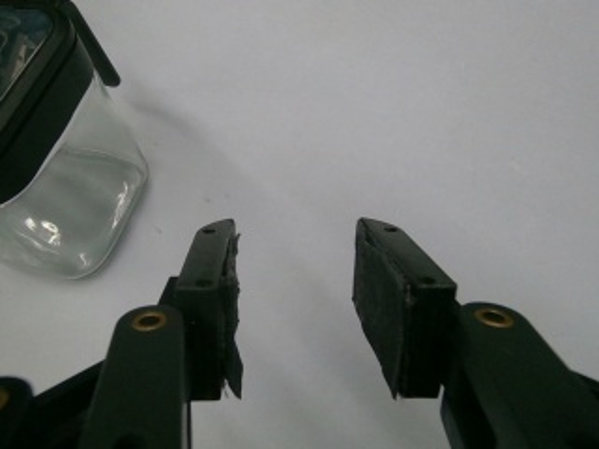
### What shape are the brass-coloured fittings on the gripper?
Small round rings

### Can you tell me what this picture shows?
A black two-fingered gripper reaches over a plain pale surface, with a clear container with a dark lid partly visible in the upper left corner.

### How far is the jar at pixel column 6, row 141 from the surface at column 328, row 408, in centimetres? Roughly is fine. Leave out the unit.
14

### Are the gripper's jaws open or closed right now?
The jaws are open, with a clear gap between them.

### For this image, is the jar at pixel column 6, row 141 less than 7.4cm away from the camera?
Nope.

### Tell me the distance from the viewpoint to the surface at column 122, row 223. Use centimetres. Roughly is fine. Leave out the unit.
19

